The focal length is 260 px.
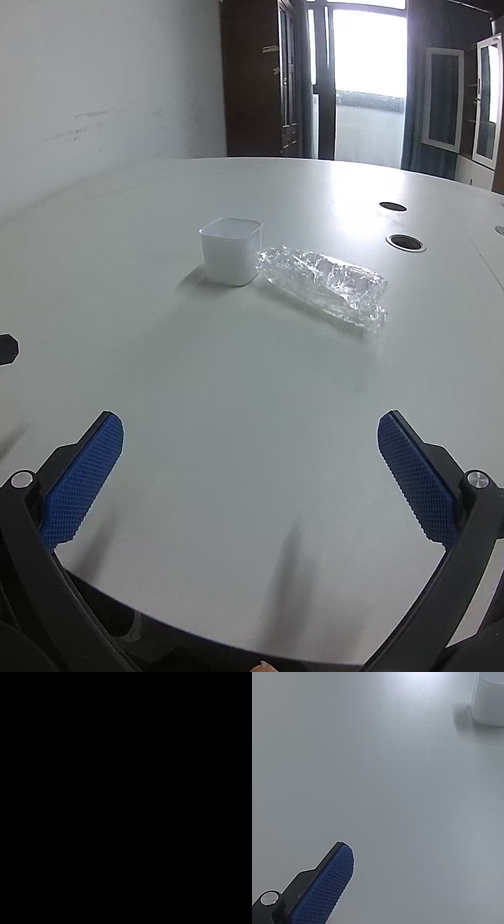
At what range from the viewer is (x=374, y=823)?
21.0 cm

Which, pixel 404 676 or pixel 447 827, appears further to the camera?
pixel 404 676

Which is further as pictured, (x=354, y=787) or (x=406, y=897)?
(x=354, y=787)

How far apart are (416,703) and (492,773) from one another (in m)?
0.15

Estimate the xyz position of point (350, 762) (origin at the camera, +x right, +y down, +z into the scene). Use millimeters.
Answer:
(-28, -35, 257)

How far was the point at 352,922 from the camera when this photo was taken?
0.16 metres

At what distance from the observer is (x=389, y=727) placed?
291mm

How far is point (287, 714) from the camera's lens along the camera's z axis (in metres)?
0.32

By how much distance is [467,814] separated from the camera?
0.682ft

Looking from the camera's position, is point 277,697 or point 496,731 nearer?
point 496,731

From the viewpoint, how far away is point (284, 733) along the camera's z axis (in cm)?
29.6

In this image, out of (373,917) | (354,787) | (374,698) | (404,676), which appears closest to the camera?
(373,917)

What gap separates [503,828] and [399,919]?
111 mm

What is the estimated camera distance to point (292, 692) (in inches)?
14.30

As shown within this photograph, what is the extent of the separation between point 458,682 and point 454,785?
8.70 inches

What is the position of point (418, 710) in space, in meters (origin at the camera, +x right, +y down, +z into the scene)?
(0.048, -0.109, 0.311)

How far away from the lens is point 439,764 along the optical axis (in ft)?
0.81

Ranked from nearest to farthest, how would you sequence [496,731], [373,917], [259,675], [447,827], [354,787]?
1. [373,917]
2. [447,827]
3. [354,787]
4. [496,731]
5. [259,675]

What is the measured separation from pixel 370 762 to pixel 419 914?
0.488 feet

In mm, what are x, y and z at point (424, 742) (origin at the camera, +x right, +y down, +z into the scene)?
(48, -59, 270)

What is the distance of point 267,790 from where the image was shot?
0.24 meters

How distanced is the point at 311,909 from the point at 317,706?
0.30 meters

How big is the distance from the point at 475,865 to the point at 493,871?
1.4 cm
